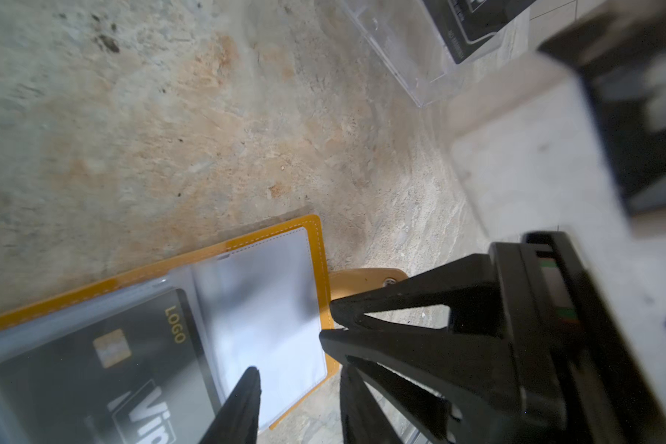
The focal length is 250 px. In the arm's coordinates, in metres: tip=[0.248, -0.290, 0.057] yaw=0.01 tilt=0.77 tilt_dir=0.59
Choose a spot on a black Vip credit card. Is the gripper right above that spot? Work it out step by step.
Black Vip credit card: at (118, 383)
Going straight down, the gripper lands at: (251, 334)
Gap right in the picture: about -0.055 m
Gap up in the picture: about -0.001 m
Picture right, in the arm's axes = (cos(yaw), sin(yaw)) = (cos(0.01), sin(0.01)) = (1.000, 0.010)
Picture up, in the arm's axes = (-sin(yaw), cos(yaw)) = (-0.010, 1.000)
Move = gap right * picture right + gap up * picture up = -0.055 * (1.000, 0.010) + (-0.001) * (-0.010, 1.000) = (-0.055, -0.002) m
Target = tip + move = (0.248, -0.290) + (-0.055, -0.002) = (0.193, -0.292) m
Distance to move = sqrt((-0.055)^2 + (-0.002)^2) = 0.055 m
Lined up (within 0.02 m)? 0.055 >= 0.02, so no
